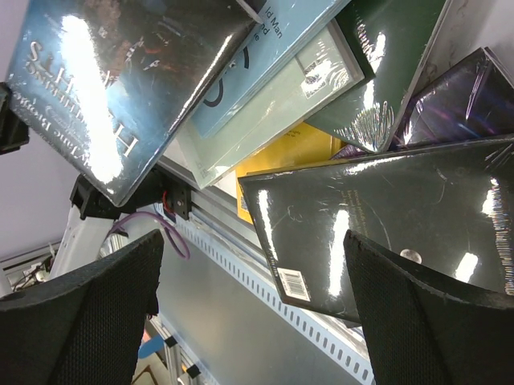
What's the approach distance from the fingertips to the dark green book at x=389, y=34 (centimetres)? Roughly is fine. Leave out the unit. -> 12
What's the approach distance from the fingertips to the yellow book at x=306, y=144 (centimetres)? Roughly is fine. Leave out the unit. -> 15
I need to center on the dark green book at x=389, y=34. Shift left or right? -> right
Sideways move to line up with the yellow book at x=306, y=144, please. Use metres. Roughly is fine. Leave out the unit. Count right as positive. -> 0.05
